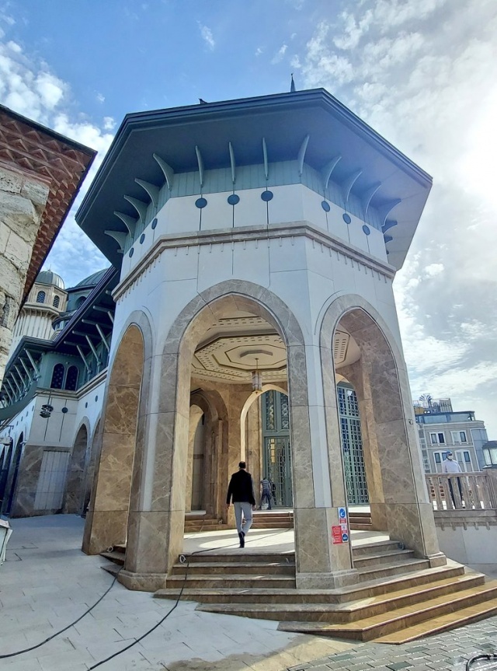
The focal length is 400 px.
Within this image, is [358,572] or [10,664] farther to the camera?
[358,572]

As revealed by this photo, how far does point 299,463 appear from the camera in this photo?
6.01 meters

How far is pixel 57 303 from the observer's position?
35125 mm

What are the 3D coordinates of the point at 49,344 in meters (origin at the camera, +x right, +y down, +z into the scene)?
(-9.27, 0.40, 18.42)

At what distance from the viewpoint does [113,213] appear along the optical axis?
989 cm

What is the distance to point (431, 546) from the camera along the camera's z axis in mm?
6949

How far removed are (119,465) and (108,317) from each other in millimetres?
8698

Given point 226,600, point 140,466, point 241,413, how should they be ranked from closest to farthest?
1. point 226,600
2. point 140,466
3. point 241,413

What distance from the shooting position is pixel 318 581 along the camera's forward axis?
5.28m

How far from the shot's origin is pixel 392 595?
5348 mm

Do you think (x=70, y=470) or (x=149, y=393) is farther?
(x=70, y=470)

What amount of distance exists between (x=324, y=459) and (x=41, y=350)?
55.9 ft

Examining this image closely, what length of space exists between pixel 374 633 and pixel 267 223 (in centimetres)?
644

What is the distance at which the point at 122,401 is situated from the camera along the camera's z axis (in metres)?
8.70

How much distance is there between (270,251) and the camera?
745 cm

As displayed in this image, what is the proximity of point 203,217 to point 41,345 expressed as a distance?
14.0 metres

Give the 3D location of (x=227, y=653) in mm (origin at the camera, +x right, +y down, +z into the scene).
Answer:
(-197, 3046, 3797)

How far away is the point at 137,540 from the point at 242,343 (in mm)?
5642

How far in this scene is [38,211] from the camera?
11.7 ft

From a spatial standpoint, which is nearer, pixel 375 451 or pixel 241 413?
pixel 375 451

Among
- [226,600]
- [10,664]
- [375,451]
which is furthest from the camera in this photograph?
[375,451]

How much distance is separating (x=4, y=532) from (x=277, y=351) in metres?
8.57

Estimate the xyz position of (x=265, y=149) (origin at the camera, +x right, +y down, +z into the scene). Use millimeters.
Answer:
(350, -3714, 7922)
